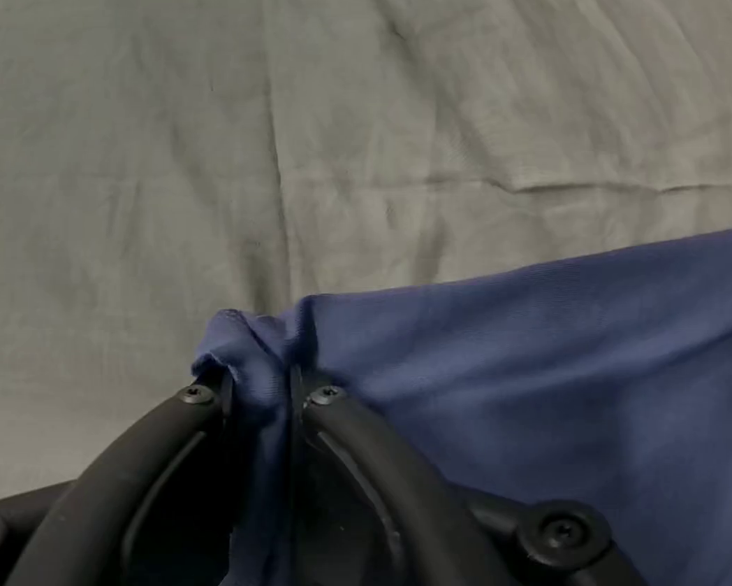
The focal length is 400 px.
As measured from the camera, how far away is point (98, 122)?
115mm

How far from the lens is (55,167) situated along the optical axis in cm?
11.1

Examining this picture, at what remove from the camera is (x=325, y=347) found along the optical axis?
110mm

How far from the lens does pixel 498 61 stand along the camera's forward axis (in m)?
0.15

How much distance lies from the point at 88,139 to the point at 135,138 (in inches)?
0.79

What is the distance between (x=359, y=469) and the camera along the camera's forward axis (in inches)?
2.99

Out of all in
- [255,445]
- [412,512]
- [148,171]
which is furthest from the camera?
[148,171]

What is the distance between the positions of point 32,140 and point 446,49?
18.0 centimetres

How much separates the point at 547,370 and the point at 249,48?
159 millimetres

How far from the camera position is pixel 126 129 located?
11.7cm

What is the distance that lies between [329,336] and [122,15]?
17.1 cm

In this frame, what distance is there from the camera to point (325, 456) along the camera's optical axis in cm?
8.3

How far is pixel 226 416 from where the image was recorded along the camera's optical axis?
0.279ft

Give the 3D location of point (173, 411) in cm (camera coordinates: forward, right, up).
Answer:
(7.7, -3.9, -2.7)

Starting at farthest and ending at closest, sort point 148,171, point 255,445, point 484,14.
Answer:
point 484,14, point 148,171, point 255,445

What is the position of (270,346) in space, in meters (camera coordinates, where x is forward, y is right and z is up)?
(0.106, -0.025, -0.015)

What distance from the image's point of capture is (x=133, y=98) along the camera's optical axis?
4.67 inches

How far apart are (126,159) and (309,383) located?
3.98 inches

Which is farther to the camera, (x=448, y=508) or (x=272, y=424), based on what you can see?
(x=272, y=424)

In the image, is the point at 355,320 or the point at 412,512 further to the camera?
the point at 355,320

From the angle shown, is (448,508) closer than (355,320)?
Yes

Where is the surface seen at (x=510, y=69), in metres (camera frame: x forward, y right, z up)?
(0.153, 0.069, 0.092)

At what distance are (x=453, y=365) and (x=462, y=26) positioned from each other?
0.481 feet
